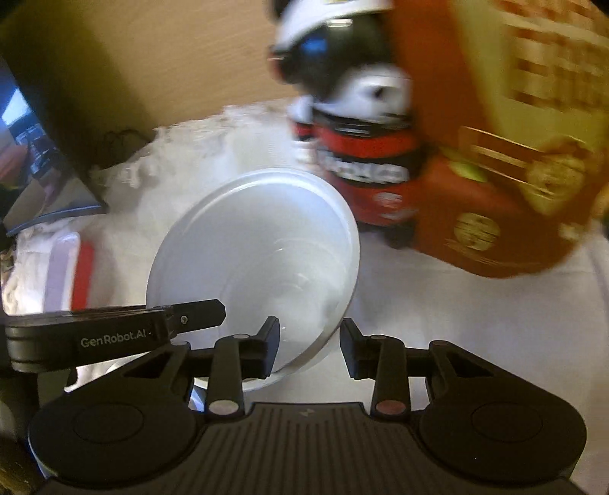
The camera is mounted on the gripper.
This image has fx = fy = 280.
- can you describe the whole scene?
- a black gripper reaches in from the bottom of the view toward a tilted white container. behind it are a blurry figure in red and black and a shiny reddish-brown and gold package. everything sits on a whitish cloth, with a wooden surface at the back and a dark screen-like object on the left.
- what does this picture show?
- a black robot gripper is at a white round container on a pale cloth, with a black, white and red figure and a reddish-brown package behind it.
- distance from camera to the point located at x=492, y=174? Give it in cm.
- 14.0 cm
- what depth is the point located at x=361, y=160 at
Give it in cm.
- 18.0 cm
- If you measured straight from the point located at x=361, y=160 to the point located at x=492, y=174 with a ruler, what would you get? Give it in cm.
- 8.7 cm
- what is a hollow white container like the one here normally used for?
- holding food or other small things
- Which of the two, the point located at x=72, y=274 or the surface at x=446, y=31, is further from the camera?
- the point located at x=72, y=274
